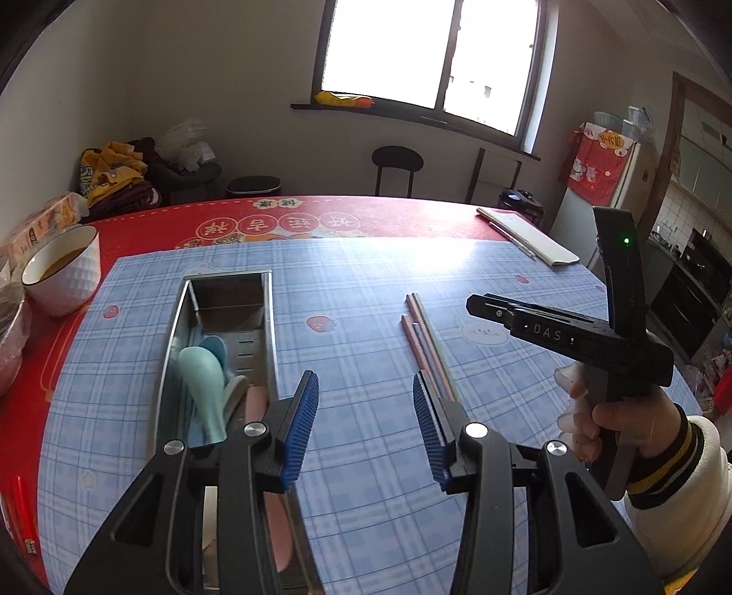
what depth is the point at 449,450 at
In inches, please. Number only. 2.8
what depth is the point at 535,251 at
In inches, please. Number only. 20.6
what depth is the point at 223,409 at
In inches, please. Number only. 7.0
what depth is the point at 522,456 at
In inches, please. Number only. 2.7
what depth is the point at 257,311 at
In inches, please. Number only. 11.2
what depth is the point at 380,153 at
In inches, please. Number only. 45.9
